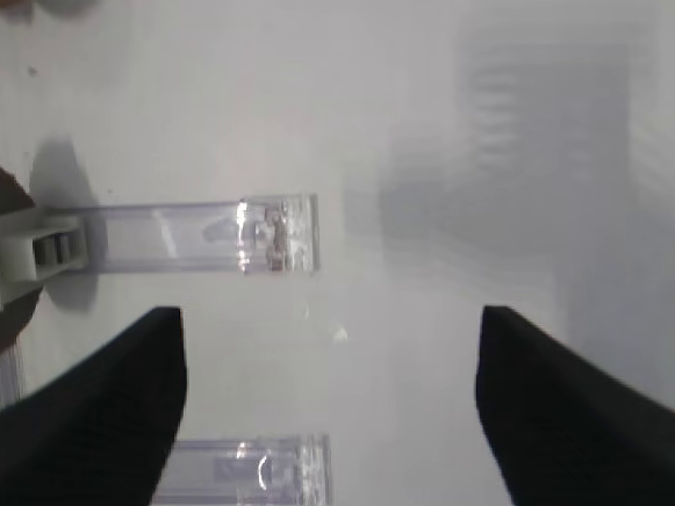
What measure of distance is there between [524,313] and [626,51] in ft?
0.42

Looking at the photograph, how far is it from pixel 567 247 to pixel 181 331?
0.21 m

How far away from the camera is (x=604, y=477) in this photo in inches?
2.83

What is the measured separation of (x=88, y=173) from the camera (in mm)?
286

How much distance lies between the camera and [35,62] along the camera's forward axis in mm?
277

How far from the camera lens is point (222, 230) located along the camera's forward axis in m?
0.29

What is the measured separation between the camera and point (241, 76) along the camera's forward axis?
0.881ft

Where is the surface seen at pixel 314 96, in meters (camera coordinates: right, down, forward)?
(-0.011, -0.075, 0.268)

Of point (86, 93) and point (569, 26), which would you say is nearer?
point (569, 26)

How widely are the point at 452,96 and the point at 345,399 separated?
6.36 inches

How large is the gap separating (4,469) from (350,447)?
10.16 inches

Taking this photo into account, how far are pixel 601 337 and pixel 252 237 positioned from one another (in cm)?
17.7

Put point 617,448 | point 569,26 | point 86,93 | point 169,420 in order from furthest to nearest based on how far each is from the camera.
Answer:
point 86,93
point 569,26
point 169,420
point 617,448

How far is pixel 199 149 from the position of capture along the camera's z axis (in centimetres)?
27.8

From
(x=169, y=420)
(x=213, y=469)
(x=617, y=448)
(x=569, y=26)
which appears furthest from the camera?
(x=213, y=469)

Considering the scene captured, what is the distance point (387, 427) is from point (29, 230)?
201mm

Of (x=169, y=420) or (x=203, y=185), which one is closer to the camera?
(x=169, y=420)

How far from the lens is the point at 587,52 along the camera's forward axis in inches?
9.92

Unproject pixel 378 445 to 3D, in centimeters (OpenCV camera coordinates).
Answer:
(2.1, 10.0, 30.3)

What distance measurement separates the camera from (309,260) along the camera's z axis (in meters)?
0.28

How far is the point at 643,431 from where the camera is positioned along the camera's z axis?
7.3 centimetres

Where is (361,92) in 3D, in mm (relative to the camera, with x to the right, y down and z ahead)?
(12, -76, 265)

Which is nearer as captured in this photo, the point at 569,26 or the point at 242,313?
the point at 569,26
